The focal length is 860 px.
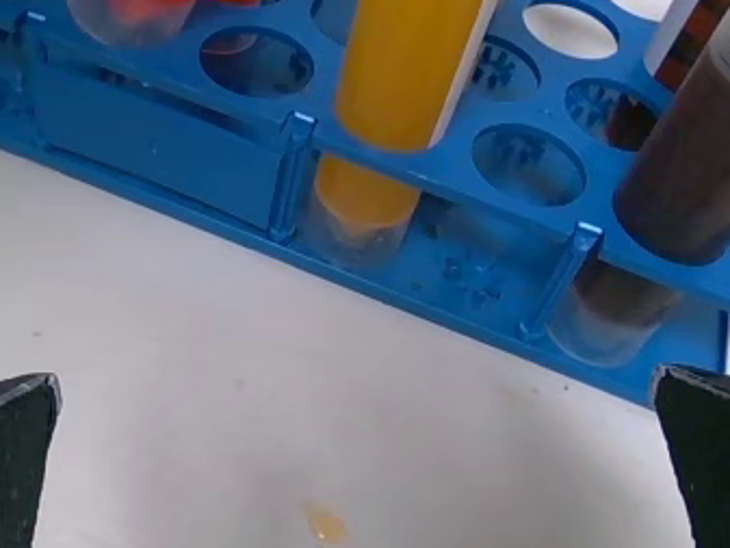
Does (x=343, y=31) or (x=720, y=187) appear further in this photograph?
(x=343, y=31)

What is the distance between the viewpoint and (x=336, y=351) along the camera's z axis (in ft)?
0.719

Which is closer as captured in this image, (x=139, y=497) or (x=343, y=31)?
(x=139, y=497)

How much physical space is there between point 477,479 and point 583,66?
0.390 feet

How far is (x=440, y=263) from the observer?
0.768ft

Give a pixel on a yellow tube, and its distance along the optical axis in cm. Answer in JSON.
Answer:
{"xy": [432, 22], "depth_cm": 18.0}

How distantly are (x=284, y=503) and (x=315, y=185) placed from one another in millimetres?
79

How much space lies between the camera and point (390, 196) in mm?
215

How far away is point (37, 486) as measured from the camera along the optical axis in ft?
0.295

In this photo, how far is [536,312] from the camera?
0.224m

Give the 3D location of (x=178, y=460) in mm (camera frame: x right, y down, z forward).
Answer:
(-42, 42, 188)

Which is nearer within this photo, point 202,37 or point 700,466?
point 700,466

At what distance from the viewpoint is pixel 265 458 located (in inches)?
7.63

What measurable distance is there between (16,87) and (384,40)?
11.5 centimetres

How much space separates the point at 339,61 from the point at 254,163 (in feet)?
0.109

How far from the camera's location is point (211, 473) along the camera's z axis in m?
0.188

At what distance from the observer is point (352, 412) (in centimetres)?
20.8

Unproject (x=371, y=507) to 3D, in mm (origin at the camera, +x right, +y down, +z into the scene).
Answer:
(2, 53, 192)
